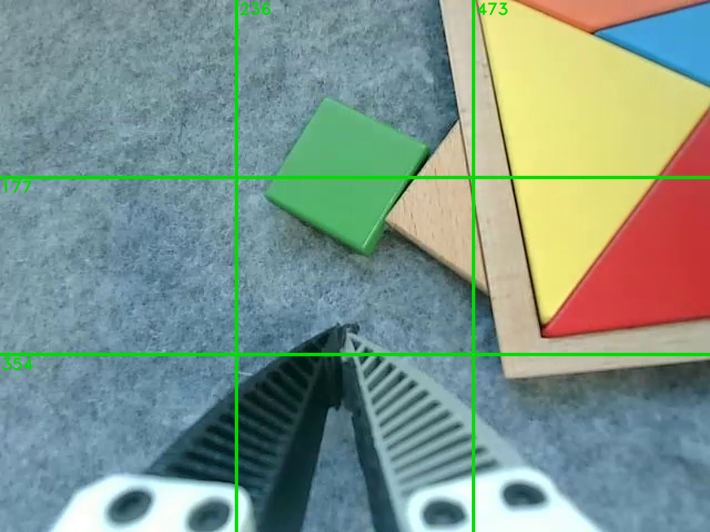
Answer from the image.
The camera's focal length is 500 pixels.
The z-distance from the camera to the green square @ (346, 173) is 14 cm.
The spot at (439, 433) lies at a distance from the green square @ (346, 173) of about 8 cm.
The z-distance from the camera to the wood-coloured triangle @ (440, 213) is 14 cm.
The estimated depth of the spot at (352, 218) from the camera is 14 cm.
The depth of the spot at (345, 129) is 15 cm.
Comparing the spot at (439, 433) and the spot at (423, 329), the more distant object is the spot at (423, 329).
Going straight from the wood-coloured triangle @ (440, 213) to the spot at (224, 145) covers 8 cm.
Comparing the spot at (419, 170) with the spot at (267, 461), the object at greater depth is the spot at (419, 170).
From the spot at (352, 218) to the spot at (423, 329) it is 4 cm.
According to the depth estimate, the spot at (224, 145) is 17 cm from the camera.
